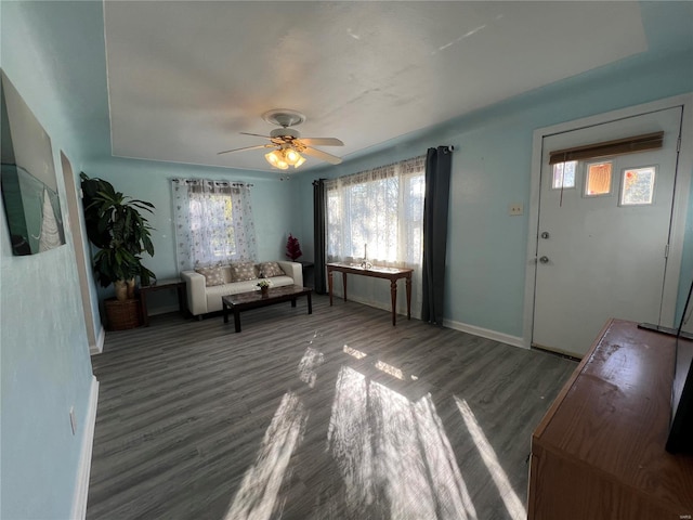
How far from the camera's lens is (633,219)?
217 cm

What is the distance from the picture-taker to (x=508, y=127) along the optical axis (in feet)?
9.12

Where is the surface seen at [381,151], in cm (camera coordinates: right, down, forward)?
(49, -151, 391)

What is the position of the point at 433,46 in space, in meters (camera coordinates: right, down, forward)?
(0.51, -1.25, 1.65)

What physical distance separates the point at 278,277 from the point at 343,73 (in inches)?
139

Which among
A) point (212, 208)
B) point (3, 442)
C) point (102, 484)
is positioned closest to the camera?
point (3, 442)

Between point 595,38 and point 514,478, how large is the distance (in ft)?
8.08

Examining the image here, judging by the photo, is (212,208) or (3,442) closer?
(3,442)

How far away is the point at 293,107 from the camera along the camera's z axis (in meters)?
2.41

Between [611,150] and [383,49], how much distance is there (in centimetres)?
197

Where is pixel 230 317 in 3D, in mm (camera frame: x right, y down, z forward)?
(-1694, 843, 4086)

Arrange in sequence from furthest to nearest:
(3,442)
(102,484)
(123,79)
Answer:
(123,79) > (102,484) > (3,442)

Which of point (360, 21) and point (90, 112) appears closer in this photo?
point (360, 21)

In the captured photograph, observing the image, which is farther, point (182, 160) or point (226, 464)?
point (182, 160)

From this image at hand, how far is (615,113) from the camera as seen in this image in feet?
7.18

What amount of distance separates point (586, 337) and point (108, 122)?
472cm

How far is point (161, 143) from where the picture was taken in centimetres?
326

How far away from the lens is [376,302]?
442cm

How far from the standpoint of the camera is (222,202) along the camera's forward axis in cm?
484

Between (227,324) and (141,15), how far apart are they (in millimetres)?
3217

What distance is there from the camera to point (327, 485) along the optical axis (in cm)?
140

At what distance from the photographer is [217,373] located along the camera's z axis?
8.20 ft

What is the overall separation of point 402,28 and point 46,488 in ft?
8.03
